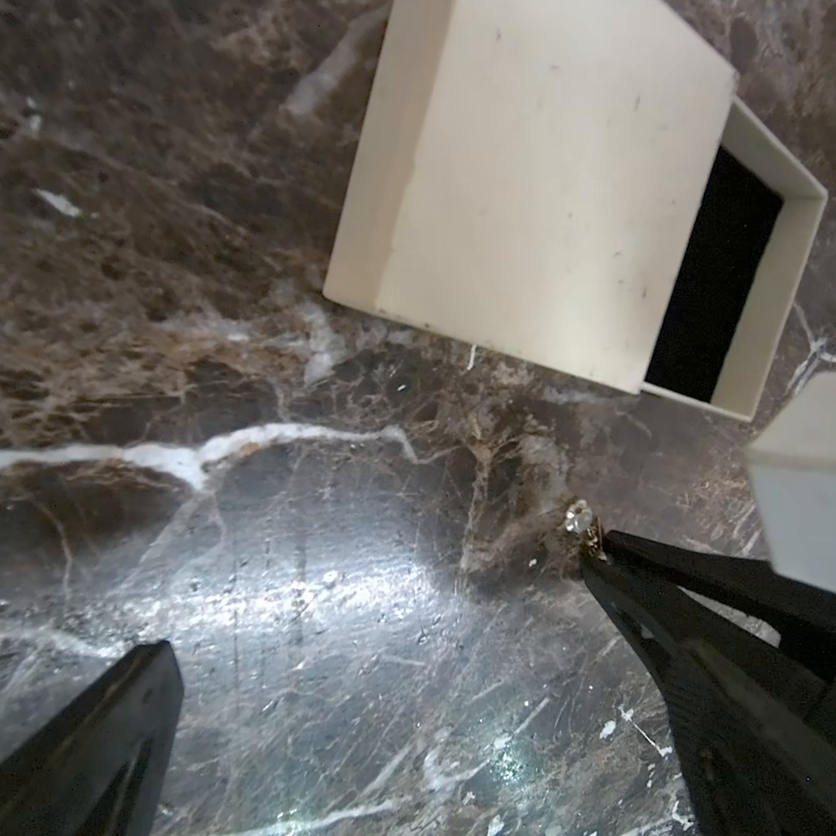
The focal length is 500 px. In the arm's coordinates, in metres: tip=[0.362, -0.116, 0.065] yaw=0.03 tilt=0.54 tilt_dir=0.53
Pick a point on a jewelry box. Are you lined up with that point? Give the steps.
Jewelry box: pixel (546, 147)
Spot straight below the gripper: (329, 540)
Gap right in the image ≈ 0.038 m
Gap up in the image ≈ 0.092 m
Image right, in the arm's axes = (cos(yaw), sin(yaw)) = (cos(0.03), sin(0.03)) = (1.000, 0.030)
Image up, in the arm's axes = (-sin(yaw), cos(yaw)) = (-0.030, 1.000)
Move = gap right * image right + gap up * image up = 0.038 * (1.000, 0.030) + 0.092 * (-0.030, 1.000) = (0.035, 0.093) m
Target = tip + move = (0.362, -0.116) + (0.035, 0.093) = (0.397, -0.023) m
Distance to move = sqrt(0.035^2 + 0.093^2) = 0.099 m
Lined up (within 0.02 m)? 0.099 >= 0.02, so no
